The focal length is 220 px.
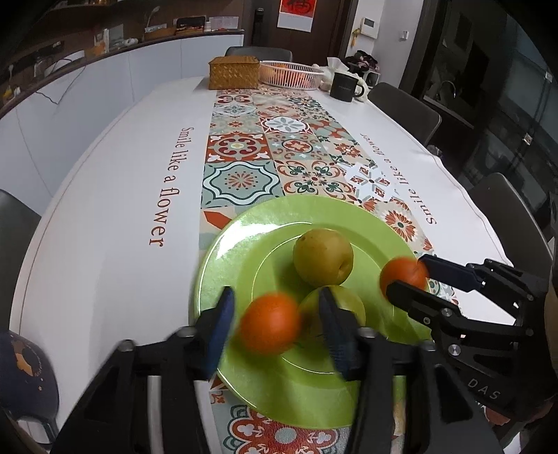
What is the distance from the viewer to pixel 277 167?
0.958ft

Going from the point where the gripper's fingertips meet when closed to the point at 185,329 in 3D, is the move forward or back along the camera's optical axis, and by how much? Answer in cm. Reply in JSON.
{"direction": "back", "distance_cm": 5.3}

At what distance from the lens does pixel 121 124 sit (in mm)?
369

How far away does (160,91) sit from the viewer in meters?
0.548

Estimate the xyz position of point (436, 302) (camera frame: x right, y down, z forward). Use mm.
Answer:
(94, 38, 96)

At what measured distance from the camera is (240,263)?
17.7cm

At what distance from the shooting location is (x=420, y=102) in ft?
1.673

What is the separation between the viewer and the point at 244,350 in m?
0.135

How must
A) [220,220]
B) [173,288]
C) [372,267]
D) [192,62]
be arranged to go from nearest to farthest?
[173,288], [372,267], [220,220], [192,62]

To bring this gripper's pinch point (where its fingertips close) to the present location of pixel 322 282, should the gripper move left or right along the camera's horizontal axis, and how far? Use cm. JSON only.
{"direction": "right", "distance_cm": 3.4}

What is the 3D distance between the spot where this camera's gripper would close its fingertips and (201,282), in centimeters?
6.2

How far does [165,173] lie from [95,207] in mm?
114

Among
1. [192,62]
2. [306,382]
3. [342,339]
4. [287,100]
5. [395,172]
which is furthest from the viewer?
[192,62]

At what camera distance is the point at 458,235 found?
10.56 inches

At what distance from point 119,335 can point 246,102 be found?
54.5 centimetres

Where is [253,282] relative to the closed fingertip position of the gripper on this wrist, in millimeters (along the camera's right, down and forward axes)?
(-19, 2, 45)

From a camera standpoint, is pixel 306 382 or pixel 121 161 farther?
pixel 121 161

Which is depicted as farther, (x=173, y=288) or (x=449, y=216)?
(x=449, y=216)

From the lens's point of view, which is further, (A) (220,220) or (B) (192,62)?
(B) (192,62)

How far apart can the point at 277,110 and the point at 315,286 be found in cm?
44.5

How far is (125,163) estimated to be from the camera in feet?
0.887

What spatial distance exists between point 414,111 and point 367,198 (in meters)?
0.573

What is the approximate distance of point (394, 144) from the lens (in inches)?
17.21

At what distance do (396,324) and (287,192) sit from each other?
192mm

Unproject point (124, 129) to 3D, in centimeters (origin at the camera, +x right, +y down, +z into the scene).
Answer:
(-34.9, -24.8, 35.3)

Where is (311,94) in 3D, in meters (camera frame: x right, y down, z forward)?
(0.116, -0.473, 0.592)
